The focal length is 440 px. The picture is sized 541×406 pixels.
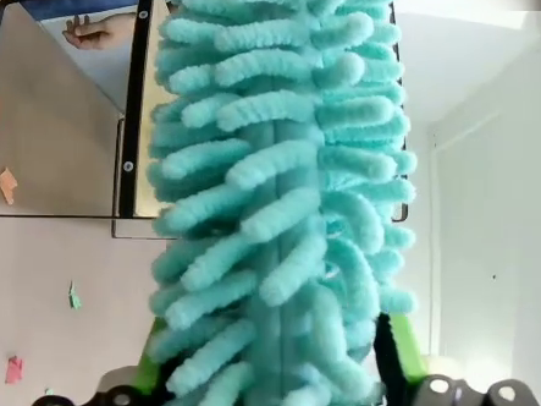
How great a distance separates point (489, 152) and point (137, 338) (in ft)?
7.954

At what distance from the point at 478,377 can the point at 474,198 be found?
120.8cm

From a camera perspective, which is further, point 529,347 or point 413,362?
point 529,347

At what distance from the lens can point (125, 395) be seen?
9.4 cm

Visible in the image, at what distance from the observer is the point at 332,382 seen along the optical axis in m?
0.094

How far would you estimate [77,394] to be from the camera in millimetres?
534

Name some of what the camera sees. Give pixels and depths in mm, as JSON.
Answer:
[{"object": "teal duster", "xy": [275, 187], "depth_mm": 101}]

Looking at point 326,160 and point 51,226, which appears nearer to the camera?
point 326,160

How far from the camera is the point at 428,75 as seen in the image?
2403mm

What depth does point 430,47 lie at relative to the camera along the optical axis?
210.8 cm

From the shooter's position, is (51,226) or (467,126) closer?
(51,226)

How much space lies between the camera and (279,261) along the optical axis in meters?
0.097

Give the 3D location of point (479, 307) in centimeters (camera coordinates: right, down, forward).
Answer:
(139.4, 68.8, 267.1)

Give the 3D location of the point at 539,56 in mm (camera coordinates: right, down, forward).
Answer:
(1434, -771, 1965)

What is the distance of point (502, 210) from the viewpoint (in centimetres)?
244.1

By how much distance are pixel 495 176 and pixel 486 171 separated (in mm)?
89

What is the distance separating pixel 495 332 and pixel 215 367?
9.507 ft

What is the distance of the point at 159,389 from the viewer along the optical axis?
9.9 cm
